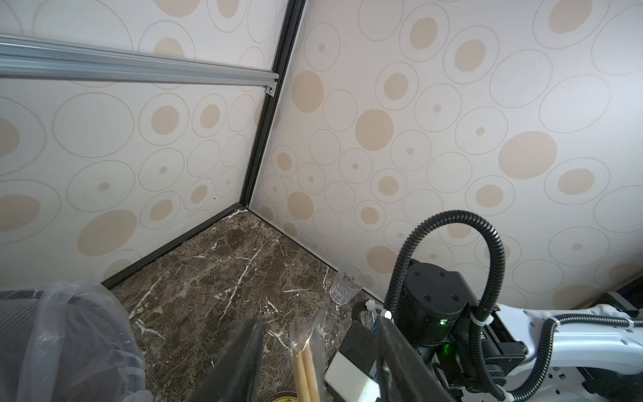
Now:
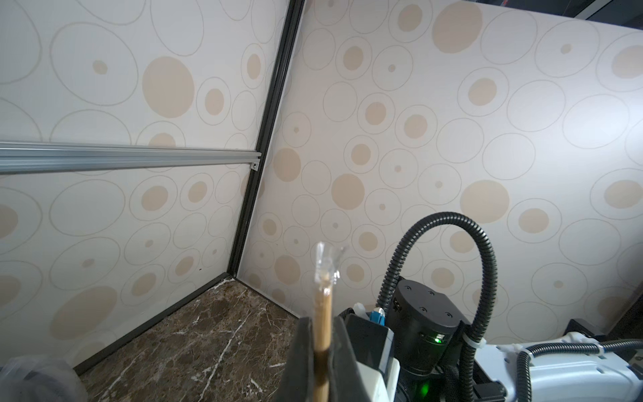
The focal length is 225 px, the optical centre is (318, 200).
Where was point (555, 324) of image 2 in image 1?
[559, 281]
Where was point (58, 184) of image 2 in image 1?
[56, 94]
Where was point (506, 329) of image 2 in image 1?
[510, 281]
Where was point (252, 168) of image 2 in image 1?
[268, 92]
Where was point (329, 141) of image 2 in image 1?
[359, 67]
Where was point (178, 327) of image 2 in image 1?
[197, 251]
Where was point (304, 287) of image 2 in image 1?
[316, 224]
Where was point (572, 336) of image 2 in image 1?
[602, 308]
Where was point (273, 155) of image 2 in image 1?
[291, 79]
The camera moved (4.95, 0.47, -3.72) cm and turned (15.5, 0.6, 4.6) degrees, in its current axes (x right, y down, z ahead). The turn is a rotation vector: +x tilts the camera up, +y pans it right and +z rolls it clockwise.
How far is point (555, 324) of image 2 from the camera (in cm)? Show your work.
Same point in image 1: (559, 281)
Lens distortion: small, but non-square pixels can throw off triangulation
Depth ≈ 56.3 cm
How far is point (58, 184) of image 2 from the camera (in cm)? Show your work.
Same point in image 1: (56, 94)
Lens distortion: small
Without the rotation = (56, 94) rotated by (-15.5, -0.6, -4.6) degrees = (65, 180)
Disparity in x = 65 − 58 = 7 px, too small to triangulate
Depth ≈ 34.9 cm
